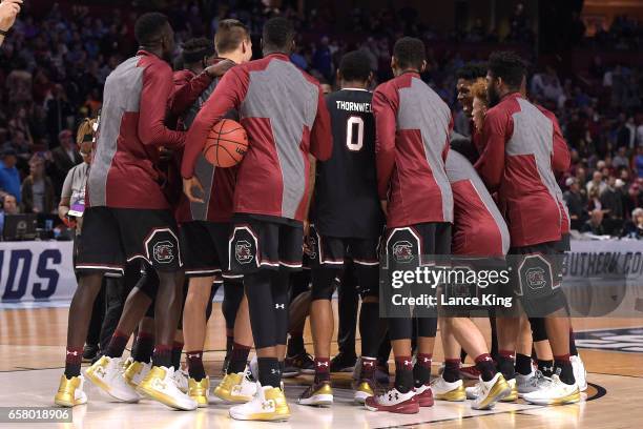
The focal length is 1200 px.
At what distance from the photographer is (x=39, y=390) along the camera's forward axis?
7656 millimetres

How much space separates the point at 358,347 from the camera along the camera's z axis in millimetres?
10547

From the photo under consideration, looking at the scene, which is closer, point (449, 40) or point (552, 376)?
point (552, 376)

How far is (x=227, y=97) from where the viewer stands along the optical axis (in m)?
6.69

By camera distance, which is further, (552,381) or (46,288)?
(46,288)

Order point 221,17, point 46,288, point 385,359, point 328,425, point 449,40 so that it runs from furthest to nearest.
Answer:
point 449,40
point 221,17
point 46,288
point 385,359
point 328,425

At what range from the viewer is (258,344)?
21.9 ft

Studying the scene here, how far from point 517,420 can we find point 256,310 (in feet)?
5.34

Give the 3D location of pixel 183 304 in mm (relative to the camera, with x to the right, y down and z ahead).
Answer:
(-931, 605, 8055)

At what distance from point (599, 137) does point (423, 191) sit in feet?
72.0

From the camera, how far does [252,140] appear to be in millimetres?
6770

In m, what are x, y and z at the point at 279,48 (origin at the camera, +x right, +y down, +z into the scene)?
(-0.24, -0.97, 6.99)

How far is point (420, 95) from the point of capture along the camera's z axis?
7270 mm

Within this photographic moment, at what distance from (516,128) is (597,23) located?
33096 mm

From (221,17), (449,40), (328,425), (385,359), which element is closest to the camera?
(328,425)

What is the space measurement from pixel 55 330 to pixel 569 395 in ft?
19.4

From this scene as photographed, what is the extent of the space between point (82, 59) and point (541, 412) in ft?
49.7

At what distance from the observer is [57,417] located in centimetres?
656

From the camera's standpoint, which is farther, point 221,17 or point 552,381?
point 221,17

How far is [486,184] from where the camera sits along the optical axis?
774cm

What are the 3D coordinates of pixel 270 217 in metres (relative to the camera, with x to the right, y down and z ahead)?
(-0.28, 0.01, 6.67)

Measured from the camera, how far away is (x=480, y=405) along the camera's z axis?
7.16 m

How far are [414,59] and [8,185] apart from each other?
10.7 m
